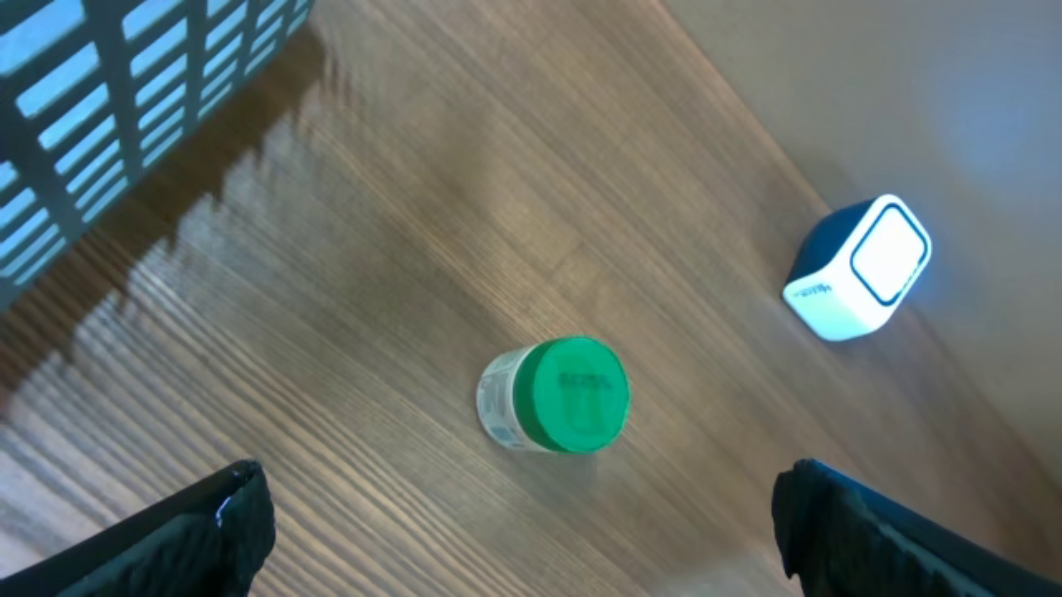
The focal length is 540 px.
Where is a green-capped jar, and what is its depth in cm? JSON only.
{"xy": [555, 390], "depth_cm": 29.7}
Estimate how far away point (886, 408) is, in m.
0.58
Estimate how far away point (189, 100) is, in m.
0.24
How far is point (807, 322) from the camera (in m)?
0.55
